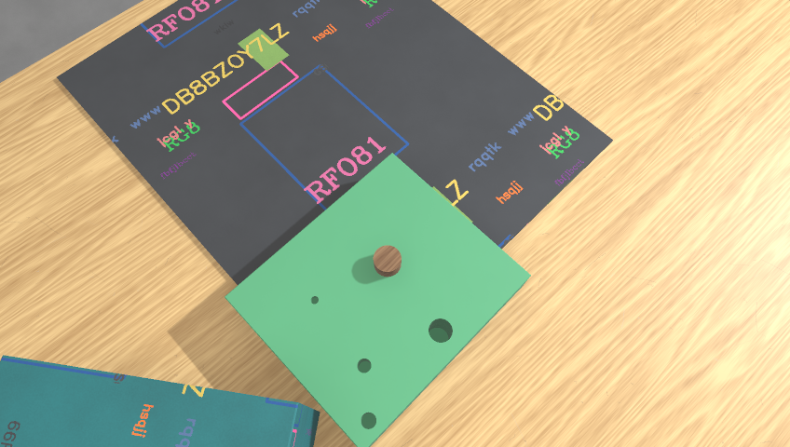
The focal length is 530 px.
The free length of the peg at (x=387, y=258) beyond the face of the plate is 10 millimetres.
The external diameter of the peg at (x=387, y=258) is 17 millimetres.
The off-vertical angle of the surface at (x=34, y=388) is 90 deg.
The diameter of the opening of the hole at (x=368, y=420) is 9 millimetres.
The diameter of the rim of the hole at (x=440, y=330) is 14 millimetres.
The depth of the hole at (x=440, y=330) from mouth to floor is 27 millimetres.
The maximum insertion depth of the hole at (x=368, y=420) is 7 millimetres.
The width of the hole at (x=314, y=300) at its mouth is 5 millimetres.
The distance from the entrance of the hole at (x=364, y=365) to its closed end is 11 millimetres.
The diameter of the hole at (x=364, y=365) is 8 millimetres.
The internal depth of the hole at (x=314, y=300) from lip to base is 3 millimetres.
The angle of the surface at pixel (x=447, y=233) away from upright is 90 deg.
